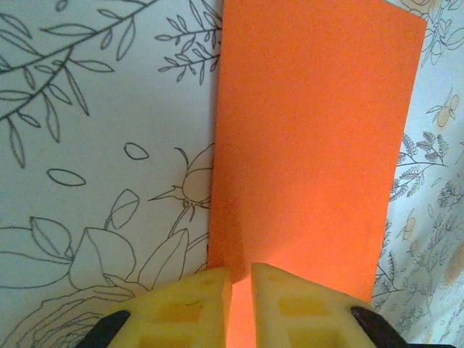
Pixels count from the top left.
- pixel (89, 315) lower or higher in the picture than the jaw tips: Lower
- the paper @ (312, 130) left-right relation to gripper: Right
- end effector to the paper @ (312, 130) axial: 0.9in
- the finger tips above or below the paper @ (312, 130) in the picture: Below
